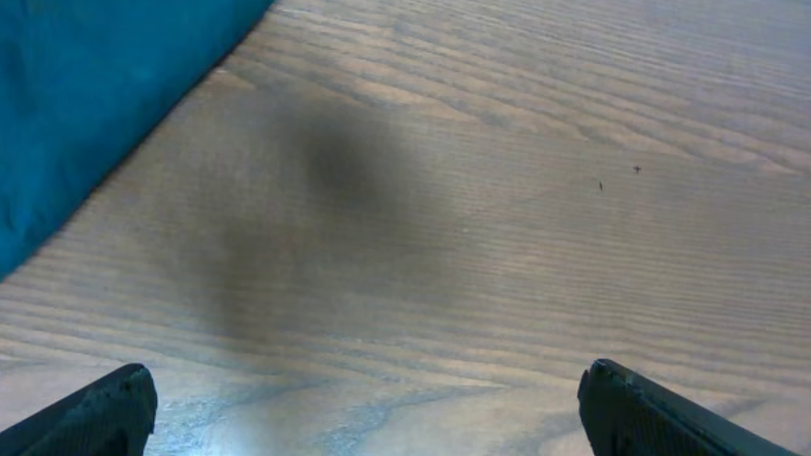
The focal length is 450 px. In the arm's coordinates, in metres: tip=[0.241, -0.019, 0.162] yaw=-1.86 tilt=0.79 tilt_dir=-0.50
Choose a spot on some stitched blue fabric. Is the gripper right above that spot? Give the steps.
Stitched blue fabric: at (64, 56)
Where the gripper would land: (304, 377)
Gap right in the picture: about -0.142 m
Gap up in the picture: about 0.165 m
Picture right, in the arm's axes = (cos(yaw), sin(yaw)) = (cos(-1.86), sin(-1.86)) = (-0.285, -0.958)
Picture up, in the arm's axes = (-sin(yaw), cos(yaw)) = (0.958, -0.285)
Move = gap right * picture right + gap up * picture up = -0.142 * (-0.285, -0.958) + 0.165 * (0.958, -0.285) = (0.199, 0.089) m
Goal = tip + move = (0.241, -0.019) + (0.199, 0.089) = (0.440, 0.070) m
Distance to move = sqrt(0.199^2 + 0.089^2) = 0.218 m
Lined up (within 0.02 m)? 0.218 >= 0.02, so no
